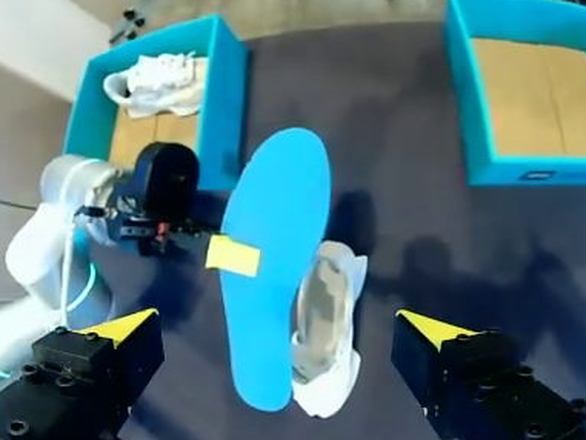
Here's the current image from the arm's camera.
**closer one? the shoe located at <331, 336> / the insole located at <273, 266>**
insole

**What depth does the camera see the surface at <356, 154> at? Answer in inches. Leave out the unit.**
21.2

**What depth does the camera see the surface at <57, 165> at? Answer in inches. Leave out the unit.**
14.6

